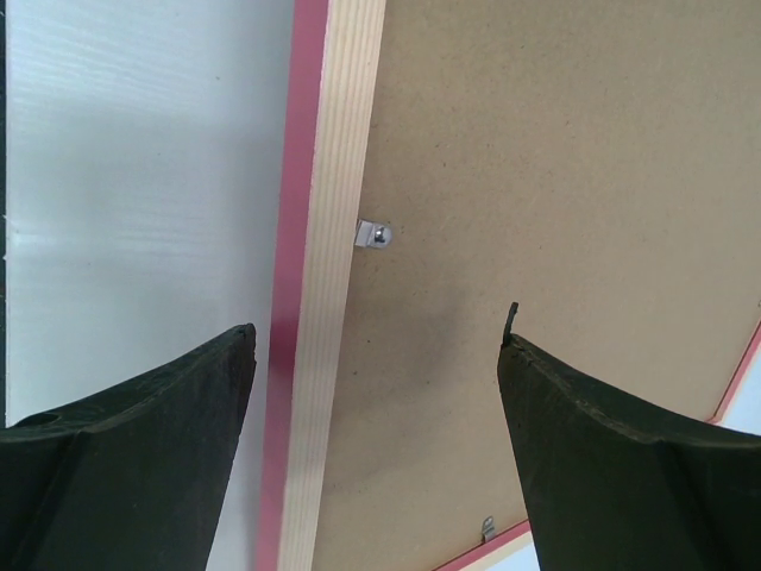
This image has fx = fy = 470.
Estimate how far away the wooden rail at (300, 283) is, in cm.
14.0
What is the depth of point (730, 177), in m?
0.30
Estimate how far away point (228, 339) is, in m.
0.13
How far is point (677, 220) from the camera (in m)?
0.28
